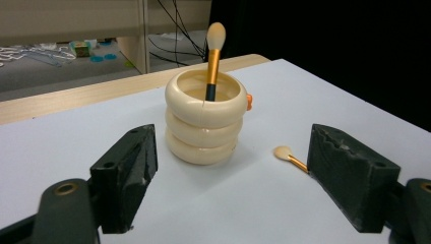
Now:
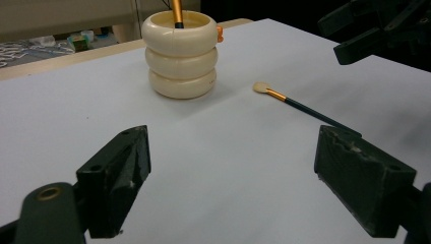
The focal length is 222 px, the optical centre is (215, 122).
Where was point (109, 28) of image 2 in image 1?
[113, 38]
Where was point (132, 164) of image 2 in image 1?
on the gripper
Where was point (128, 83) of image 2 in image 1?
hidden
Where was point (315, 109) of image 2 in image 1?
hidden
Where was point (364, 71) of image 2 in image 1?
[384, 135]
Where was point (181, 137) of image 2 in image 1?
[201, 220]
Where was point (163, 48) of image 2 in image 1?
[189, 118]
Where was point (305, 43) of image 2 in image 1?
[321, 93]
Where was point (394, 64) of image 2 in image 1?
[413, 128]
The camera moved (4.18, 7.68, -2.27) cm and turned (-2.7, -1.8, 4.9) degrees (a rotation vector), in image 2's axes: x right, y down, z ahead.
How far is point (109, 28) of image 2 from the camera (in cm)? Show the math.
Same point in image 1: (113, 38)
Lens distortion: small
With the camera's turn undone = (113, 38) rotated by (2.7, 1.8, -4.9) degrees = (112, 36)
Shift in y = 36 - 28 = 8 px, too small to triangulate
Depth ~ 220.7 cm
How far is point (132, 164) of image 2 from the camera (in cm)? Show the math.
Same point in image 1: it moves with the camera, so can't triangulate
Depth ~ 8.2 cm
